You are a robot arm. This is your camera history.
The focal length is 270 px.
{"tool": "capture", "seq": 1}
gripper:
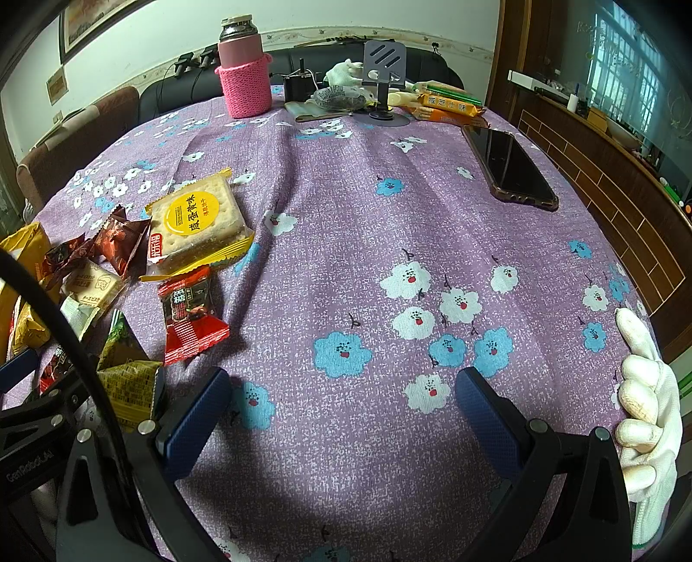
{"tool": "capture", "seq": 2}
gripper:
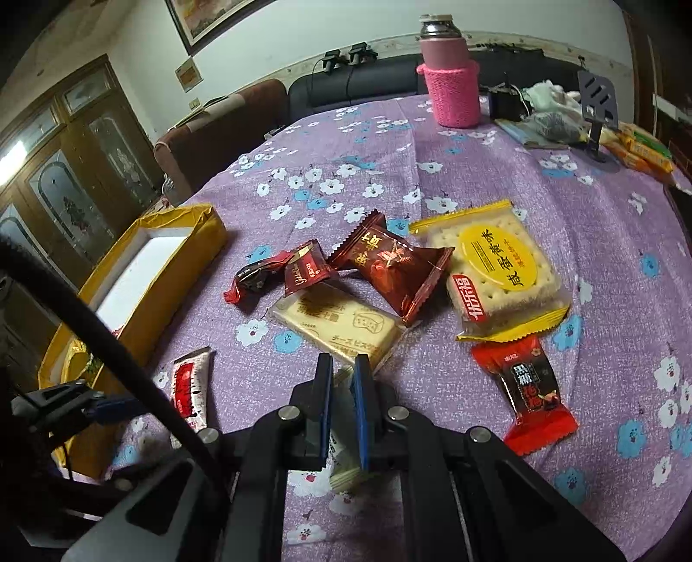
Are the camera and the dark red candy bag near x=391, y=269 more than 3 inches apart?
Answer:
Yes.
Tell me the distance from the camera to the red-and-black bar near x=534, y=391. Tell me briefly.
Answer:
I'd estimate 3.4 inches.
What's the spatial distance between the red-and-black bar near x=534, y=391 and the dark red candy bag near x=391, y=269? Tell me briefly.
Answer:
About 3.7 inches.
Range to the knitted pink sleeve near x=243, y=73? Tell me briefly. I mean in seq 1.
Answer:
10.5 inches, roughly.
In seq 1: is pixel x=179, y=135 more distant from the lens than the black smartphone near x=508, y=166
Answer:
Yes.
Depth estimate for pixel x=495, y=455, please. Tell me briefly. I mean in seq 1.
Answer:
Maybe 2.5 inches.
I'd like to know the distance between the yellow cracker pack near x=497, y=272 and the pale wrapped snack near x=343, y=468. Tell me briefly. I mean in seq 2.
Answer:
Estimated: 4.9 inches.
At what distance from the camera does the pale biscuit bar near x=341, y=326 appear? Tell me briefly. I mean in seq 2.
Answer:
Maybe 5.7 inches.
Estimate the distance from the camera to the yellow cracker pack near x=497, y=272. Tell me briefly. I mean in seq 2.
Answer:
About 5.0 inches from the camera.
